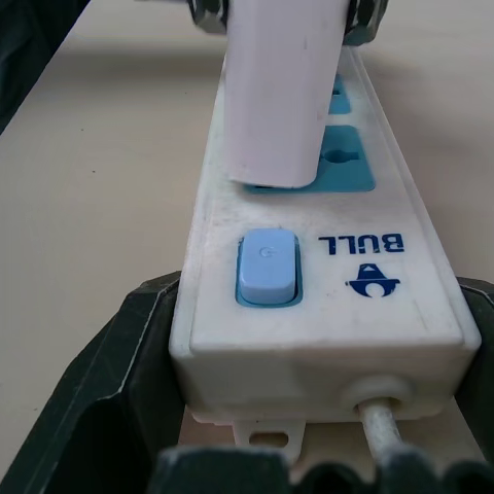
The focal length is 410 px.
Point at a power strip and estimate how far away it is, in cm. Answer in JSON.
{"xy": [379, 324], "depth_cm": 7.1}
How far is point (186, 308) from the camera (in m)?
0.074
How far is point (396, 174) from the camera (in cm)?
10.2
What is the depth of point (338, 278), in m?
0.078
